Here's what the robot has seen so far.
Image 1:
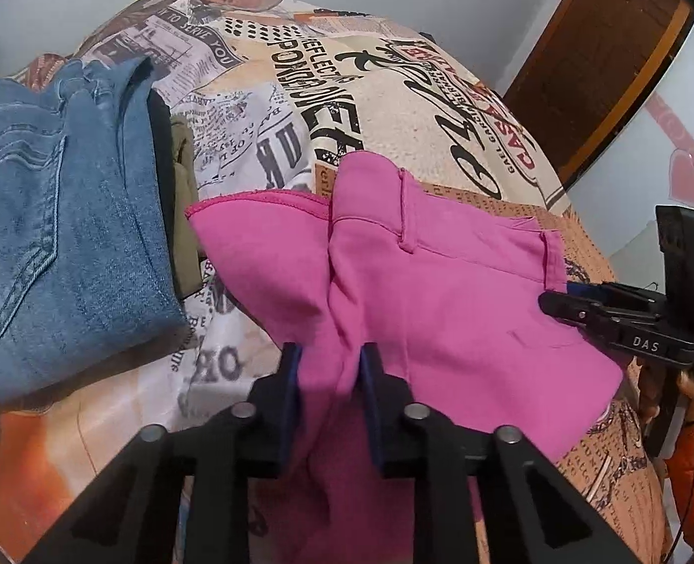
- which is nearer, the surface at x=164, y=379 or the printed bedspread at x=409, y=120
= surface at x=164, y=379
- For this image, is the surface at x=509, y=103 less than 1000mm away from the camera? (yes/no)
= No
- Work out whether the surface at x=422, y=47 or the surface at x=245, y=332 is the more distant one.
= surface at x=422, y=47
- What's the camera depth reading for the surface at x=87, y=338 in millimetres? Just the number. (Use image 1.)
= 90
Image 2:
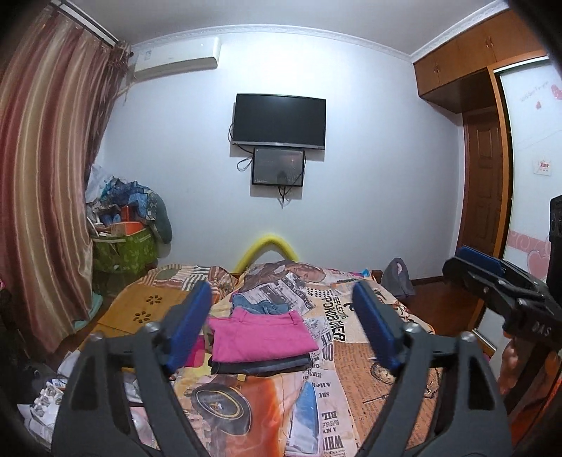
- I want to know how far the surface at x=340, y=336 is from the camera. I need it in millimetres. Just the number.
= 554
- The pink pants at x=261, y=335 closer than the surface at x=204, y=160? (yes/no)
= Yes
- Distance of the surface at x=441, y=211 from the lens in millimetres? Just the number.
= 1870
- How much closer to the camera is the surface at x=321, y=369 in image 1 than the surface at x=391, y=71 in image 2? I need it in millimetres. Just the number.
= 1429
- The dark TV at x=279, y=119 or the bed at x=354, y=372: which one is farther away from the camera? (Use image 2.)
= dark TV
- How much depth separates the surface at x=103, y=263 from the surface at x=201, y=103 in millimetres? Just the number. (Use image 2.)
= 286
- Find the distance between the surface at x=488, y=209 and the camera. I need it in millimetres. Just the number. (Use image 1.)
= 224
